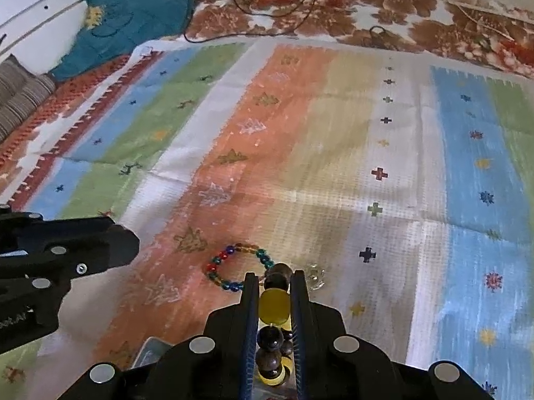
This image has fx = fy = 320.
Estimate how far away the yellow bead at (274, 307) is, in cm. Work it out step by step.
True size ≈ 1.4 cm
Edges: (274, 288), (274, 325)
Size in the image = 325 − 288 = 37 px
Distance from the camera = focal length × true size / size in the image = 320 × 1.4 / 37 = 12.1 cm
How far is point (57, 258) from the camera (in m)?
0.101
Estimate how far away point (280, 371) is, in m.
0.114
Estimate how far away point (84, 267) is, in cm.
11.7
